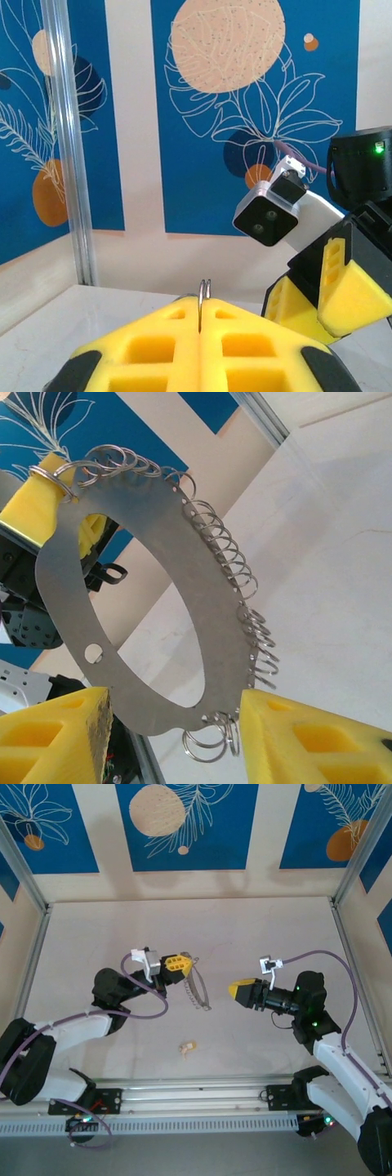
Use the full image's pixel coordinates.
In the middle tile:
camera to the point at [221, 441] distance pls 81.9 cm
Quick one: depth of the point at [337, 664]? 33.8 cm
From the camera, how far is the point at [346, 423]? 63.9 cm
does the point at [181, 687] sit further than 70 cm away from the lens no
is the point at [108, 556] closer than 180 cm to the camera yes
